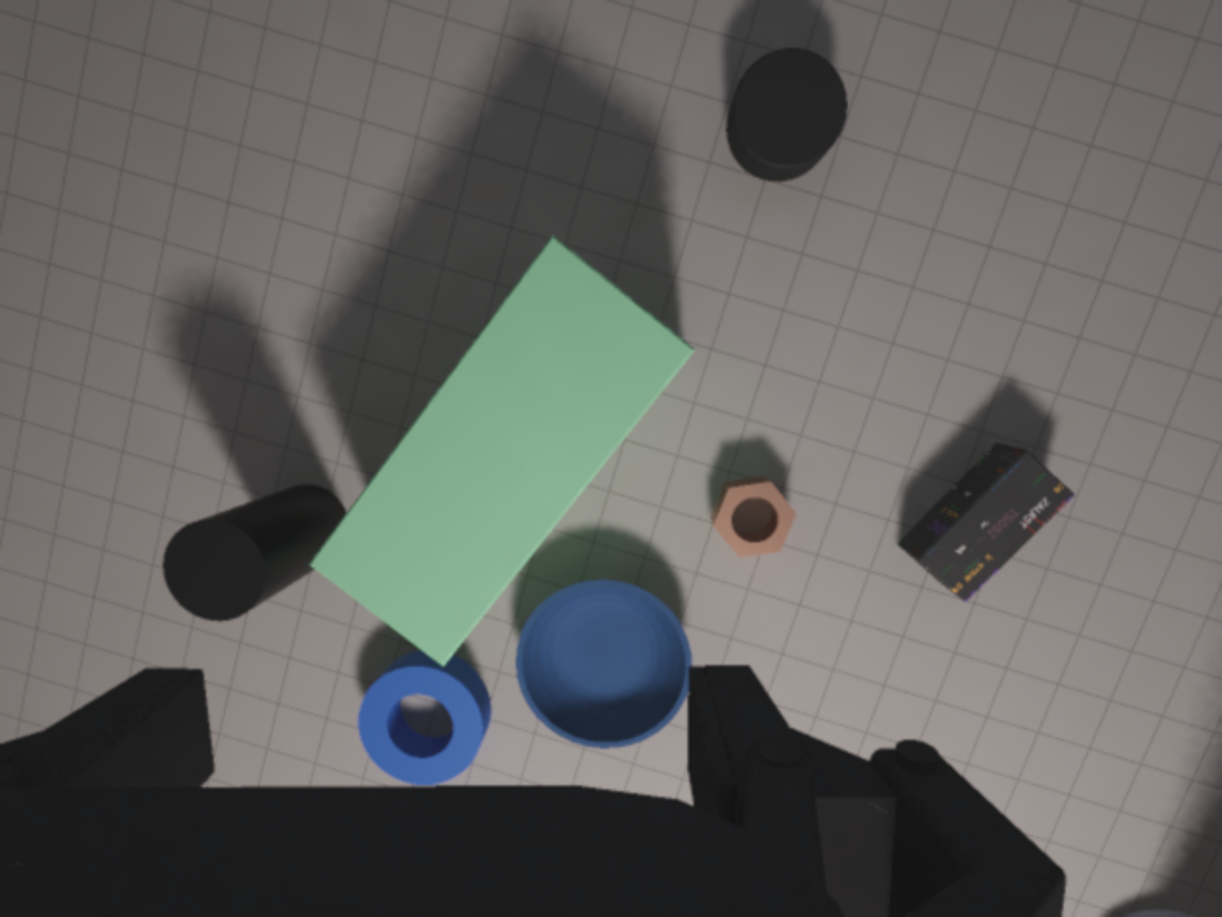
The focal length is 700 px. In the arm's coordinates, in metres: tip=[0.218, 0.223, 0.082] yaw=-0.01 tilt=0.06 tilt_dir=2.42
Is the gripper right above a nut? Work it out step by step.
Nut: at (762, 537)
Spot straight below the gripper: (564, 509)
Error right in the picture ≈ 0.083 m
Error up in the picture ≈ -0.026 m
Picture right, in the arm's axes = (cos(yaw), sin(yaw)) = (cos(-0.01), sin(-0.01)) = (1.000, -0.010)
Picture up, in the arm's axes = (-sin(yaw), cos(yaw)) = (0.010, 1.000)
Move = error right * picture right + error up * picture up = 0.083 * (1.000, -0.010) + (-0.026) * (0.010, 1.000) = (0.083, -0.027) m
New position = tip + move = (0.218, 0.223) + (0.083, -0.027) = (0.301, 0.196) m
Distance to move = sqrt(0.083^2 + (-0.027)^2) = 0.087 m
Lined up (within 0.02 m)? 0.087 >= 0.02, so no
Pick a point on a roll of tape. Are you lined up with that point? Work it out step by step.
Roll of tape: at (411, 746)
Spot straight below the gripper: (564, 509)
Error right in the picture ≈ -0.083 m
Error up in the picture ≈ -0.131 m
Picture right, in the arm's axes = (cos(yaw), sin(yaw)) = (cos(-0.01), sin(-0.01)) = (1.000, -0.010)
Picture up, in the arm's axes = (-sin(yaw), cos(yaw)) = (0.010, 1.000)
Move = error right * picture right + error up * picture up = -0.083 * (1.000, -0.010) + (-0.131) * (0.010, 1.000) = (-0.084, -0.130) m
New position = tip + move = (0.218, 0.223) + (-0.084, -0.130) = (0.134, 0.093) m
Distance to move = sqrt((-0.084)^2 + (-0.130)^2) = 0.155 m
Lined up (within 0.02 m)? 0.155 >= 0.02, so no
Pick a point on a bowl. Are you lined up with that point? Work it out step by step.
Bowl: at (604, 663)
Spot straight below the gripper: (564, 509)
Error right in the picture ≈ 0.011 m
Error up in the picture ≈ -0.091 m
Picture right, in the arm's axes = (cos(yaw), sin(yaw)) = (cos(-0.01), sin(-0.01)) = (1.000, -0.010)
Picture up, in the arm's axes = (-sin(yaw), cos(yaw)) = (0.010, 1.000)
Move = error right * picture right + error up * picture up = 0.011 * (1.000, -0.010) + (-0.091) * (0.010, 1.000) = (0.010, -0.091) m
New position = tip + move = (0.218, 0.223) + (0.010, -0.091) = (0.228, 0.132) m
Distance to move = sqrt(0.010^2 + (-0.091)^2) = 0.092 m
Lined up (within 0.02 m)? 0.092 >= 0.02, so no
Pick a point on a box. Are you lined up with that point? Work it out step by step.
Box: at (986, 518)
Spot straight below the gripper: (564, 509)
Error right in the picture ≈ 0.174 m
Error up in the picture ≈ -0.013 m
Picture right, in the arm's axes = (cos(yaw), sin(yaw)) = (cos(-0.01), sin(-0.01)) = (1.000, -0.010)
Picture up, in the arm's axes = (-sin(yaw), cos(yaw)) = (0.010, 1.000)
Move = error right * picture right + error up * picture up = 0.174 * (1.000, -0.010) + (-0.013) * (0.010, 1.000) = (0.174, -0.015) m
New position = tip + move = (0.218, 0.223) + (0.174, -0.015) = (0.392, 0.208) m
Distance to move = sqrt(0.174^2 + (-0.015)^2) = 0.175 m
Lined up (within 0.02 m)? 0.175 >= 0.02, so no
